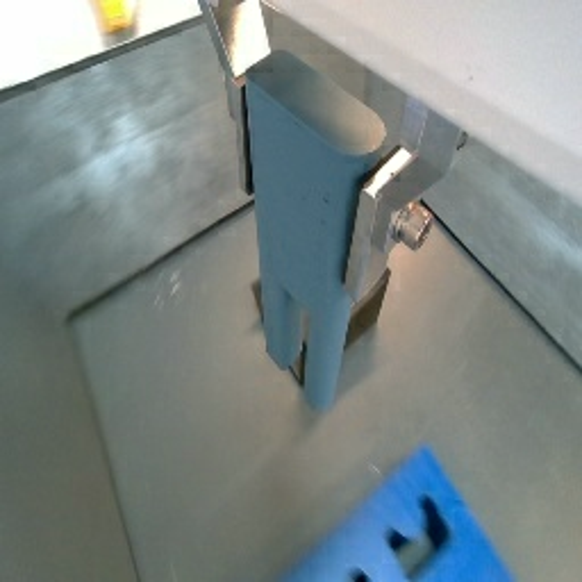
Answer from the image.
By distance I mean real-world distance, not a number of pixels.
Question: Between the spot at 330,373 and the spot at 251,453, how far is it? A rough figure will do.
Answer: Just about 0.21 metres.

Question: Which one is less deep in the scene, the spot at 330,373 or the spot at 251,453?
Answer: That's the spot at 330,373.

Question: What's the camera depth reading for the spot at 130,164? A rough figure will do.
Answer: That's 0.47 metres.

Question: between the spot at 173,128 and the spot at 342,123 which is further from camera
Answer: The spot at 173,128.

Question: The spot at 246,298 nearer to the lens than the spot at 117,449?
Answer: No

